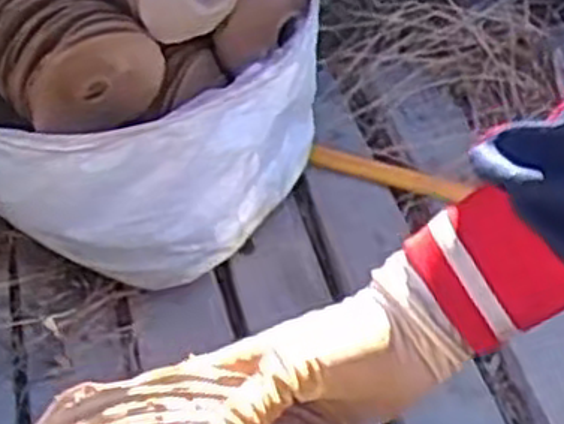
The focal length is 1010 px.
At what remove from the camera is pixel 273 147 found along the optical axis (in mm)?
1286

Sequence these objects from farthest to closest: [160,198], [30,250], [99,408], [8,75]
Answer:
1. [30,250]
2. [160,198]
3. [8,75]
4. [99,408]

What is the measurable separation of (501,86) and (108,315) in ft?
2.39

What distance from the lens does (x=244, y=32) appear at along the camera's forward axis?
1.21 meters

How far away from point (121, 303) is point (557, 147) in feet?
3.00

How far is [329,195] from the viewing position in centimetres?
145.8

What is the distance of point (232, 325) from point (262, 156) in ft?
0.72

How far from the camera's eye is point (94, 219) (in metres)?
1.19

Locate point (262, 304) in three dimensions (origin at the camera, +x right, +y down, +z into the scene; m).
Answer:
(-0.026, 0.120, 1.333)

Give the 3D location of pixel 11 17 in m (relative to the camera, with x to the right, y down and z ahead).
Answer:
(-0.298, -0.214, 1.086)

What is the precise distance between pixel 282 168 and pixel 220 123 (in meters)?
0.20

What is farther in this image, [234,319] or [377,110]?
[377,110]

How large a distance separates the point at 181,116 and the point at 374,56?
59.4cm

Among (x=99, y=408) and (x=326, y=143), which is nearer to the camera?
(x=99, y=408)

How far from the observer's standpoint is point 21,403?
119.8cm

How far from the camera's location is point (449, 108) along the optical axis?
5.181 feet

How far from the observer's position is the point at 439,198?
4.818ft

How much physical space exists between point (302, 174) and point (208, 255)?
8.13 inches

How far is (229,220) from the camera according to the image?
1.27 meters

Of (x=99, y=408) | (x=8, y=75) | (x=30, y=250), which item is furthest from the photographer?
(x=30, y=250)

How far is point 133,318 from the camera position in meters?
1.28

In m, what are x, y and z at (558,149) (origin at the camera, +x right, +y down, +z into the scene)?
(0.118, -0.027, 0.445)

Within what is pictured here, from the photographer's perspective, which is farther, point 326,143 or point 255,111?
point 326,143
